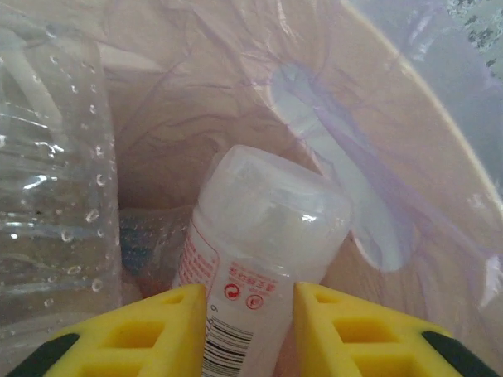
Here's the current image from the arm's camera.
Which side of the bin at <438, 178> are the gripper jaws on in the image, right or left?
left
Keeping the red-labelled bottle at <264, 228> where it is, which way must the bin at <438, 178> be moved to reach it, right or left?
left
Which vertical image direction should the gripper follow to keep its distance from the bin at <438, 178>?
down
